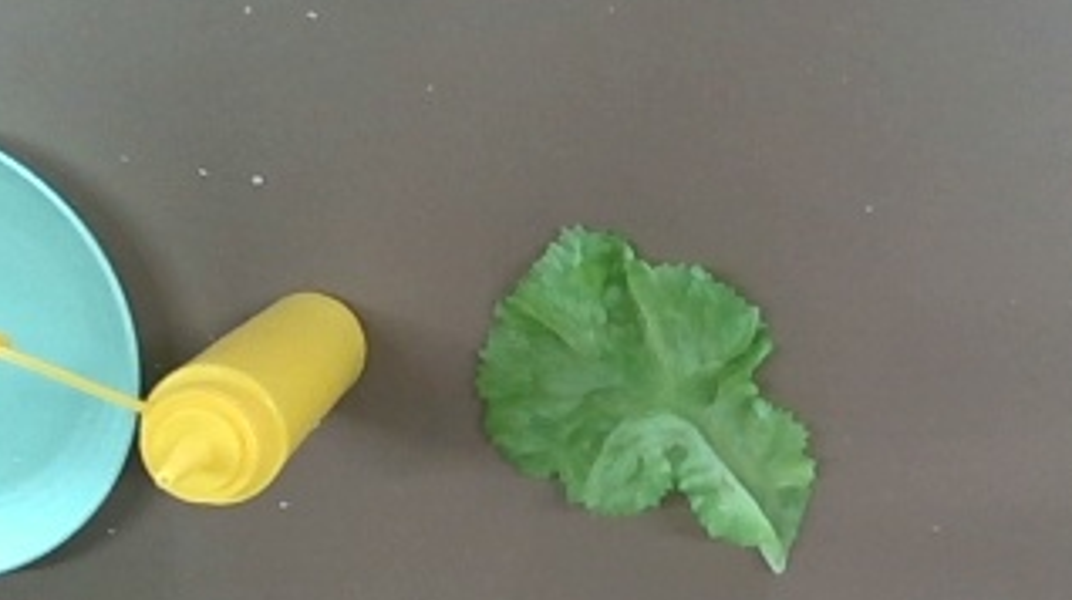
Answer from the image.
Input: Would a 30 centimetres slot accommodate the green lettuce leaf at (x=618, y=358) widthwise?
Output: Yes.
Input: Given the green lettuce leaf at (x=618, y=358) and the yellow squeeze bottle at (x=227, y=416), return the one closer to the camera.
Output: The yellow squeeze bottle.
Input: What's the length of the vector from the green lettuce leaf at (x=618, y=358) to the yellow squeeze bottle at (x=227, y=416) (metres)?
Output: 0.187 metres.
